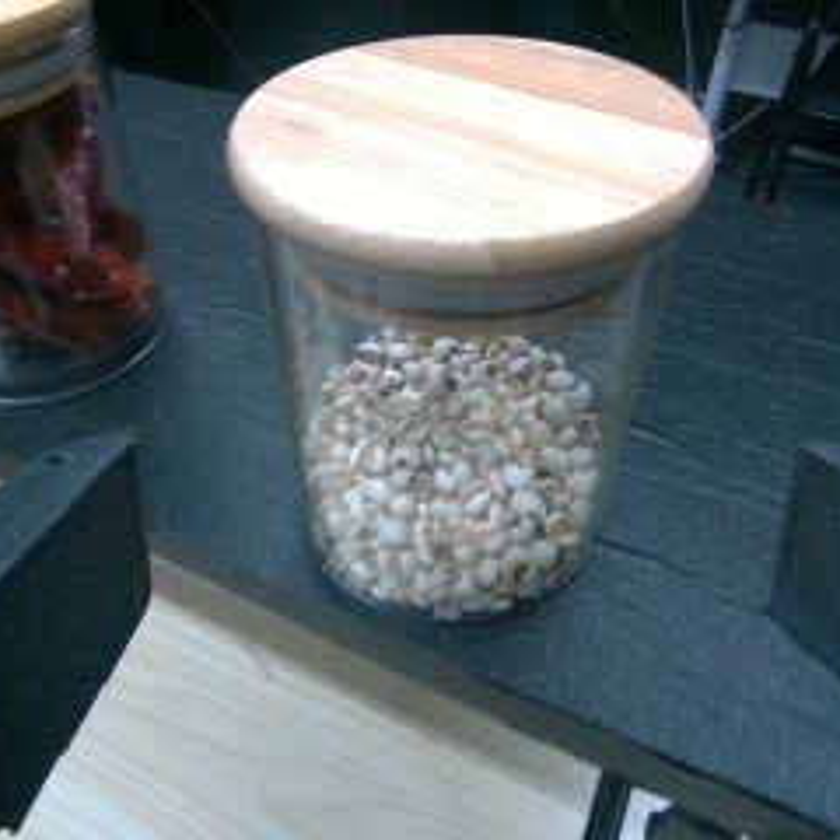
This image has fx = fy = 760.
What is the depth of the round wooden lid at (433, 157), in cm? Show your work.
True span ~ 6.9 cm
Edge pixels: (229, 157), (712, 157)
Apparent span = 712 - 229 = 483 px
Depth = focal length * true span / apparent span = 760 * 6.9 / 483 = 10.9 cm
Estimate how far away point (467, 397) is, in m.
0.110
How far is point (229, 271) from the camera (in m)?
0.232
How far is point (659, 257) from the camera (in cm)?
10.6
